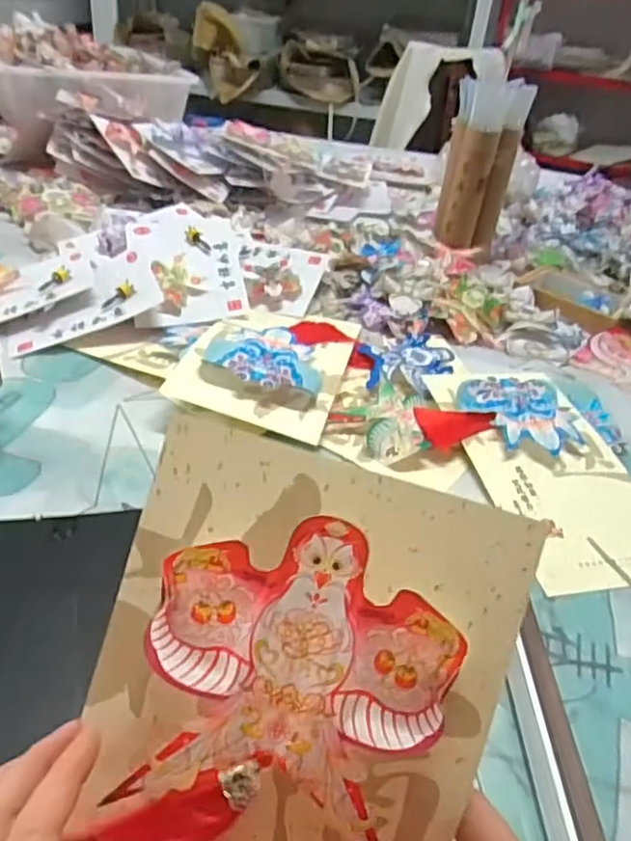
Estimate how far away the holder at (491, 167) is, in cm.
112.5
